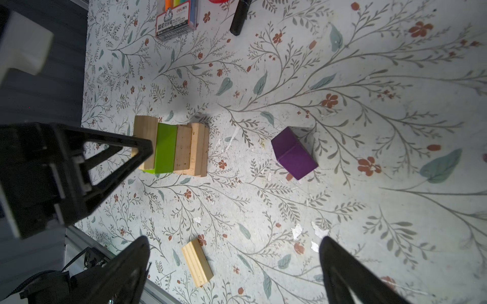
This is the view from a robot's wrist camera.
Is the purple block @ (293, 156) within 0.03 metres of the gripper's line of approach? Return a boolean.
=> false
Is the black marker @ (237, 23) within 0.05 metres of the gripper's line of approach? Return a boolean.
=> false
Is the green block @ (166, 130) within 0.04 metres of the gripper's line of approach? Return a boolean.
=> false
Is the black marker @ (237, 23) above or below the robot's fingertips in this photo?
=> above
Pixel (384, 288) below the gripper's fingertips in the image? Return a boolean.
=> true
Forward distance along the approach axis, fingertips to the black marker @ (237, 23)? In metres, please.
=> 0.233 metres
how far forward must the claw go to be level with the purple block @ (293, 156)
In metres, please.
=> 0.102 metres
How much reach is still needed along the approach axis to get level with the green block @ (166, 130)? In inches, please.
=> 5.7 inches
